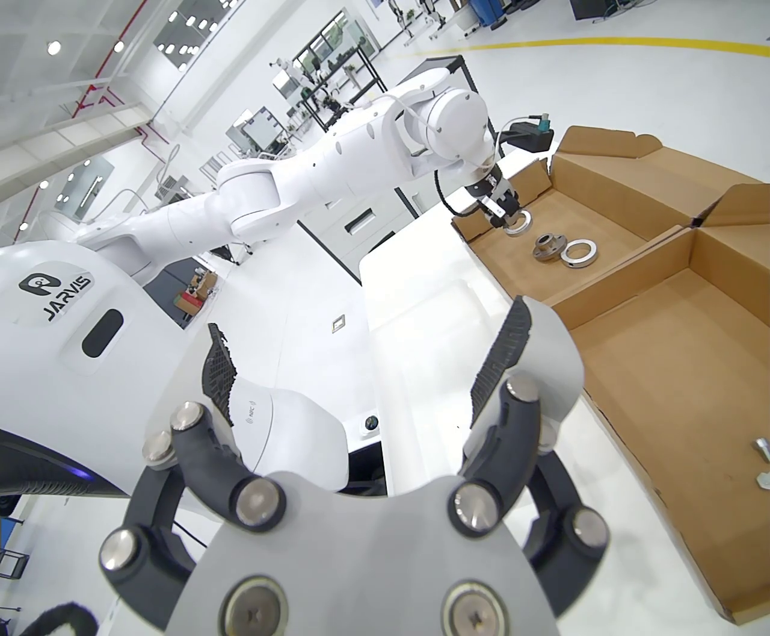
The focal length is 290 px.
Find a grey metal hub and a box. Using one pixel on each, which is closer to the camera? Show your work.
Grey metal hub: pixel (549, 246), depth ≈ 47.2 cm
Box: pixel (669, 332), depth ≈ 31.5 cm
Depths: 31.5 < 47.2
Answer: box
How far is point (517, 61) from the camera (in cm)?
299.3
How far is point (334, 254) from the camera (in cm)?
122.5
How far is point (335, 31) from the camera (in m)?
4.738
